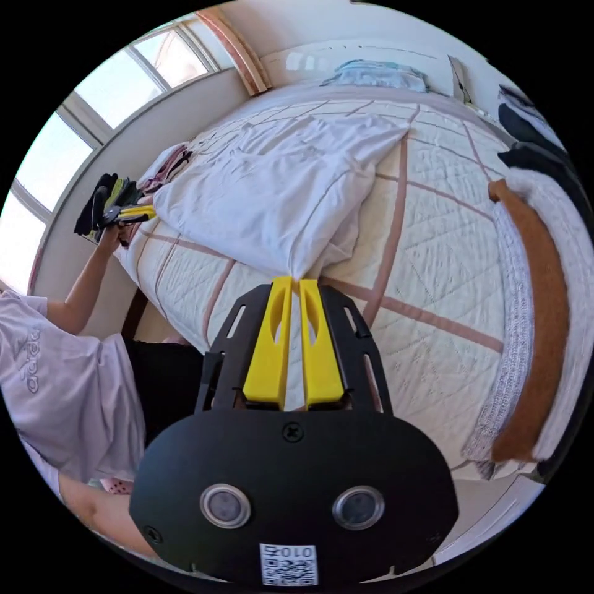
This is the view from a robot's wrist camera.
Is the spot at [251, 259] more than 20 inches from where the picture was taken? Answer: No.
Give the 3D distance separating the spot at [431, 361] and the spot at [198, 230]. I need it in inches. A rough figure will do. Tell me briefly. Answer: The straight-line distance between the spot at [431, 361] and the spot at [198, 230] is 14 inches.
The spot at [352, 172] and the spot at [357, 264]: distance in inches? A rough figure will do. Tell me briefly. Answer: The distance from the spot at [352, 172] to the spot at [357, 264] is 5 inches.
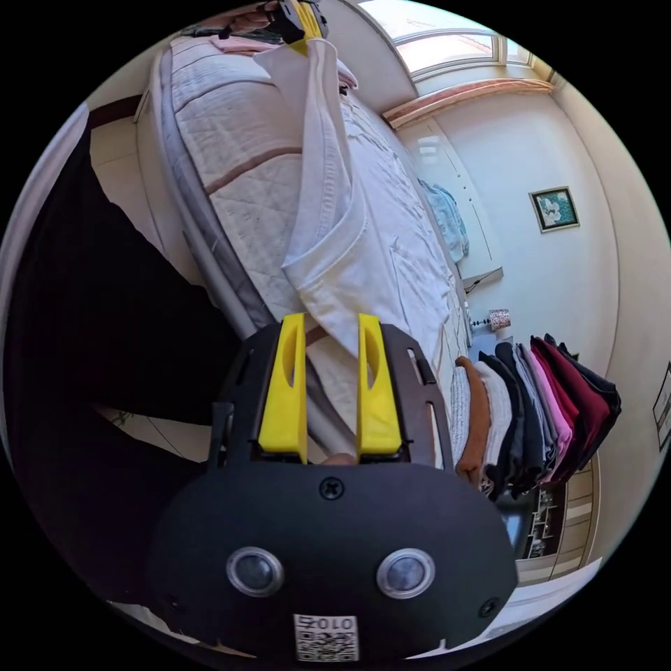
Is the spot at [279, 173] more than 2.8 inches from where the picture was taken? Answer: Yes.
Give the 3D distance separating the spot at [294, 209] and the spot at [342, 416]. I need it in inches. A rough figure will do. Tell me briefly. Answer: The straight-line distance between the spot at [294, 209] and the spot at [342, 416] is 9 inches.
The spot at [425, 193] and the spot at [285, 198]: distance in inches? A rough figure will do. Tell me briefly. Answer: The distance from the spot at [425, 193] to the spot at [285, 198] is 69 inches.
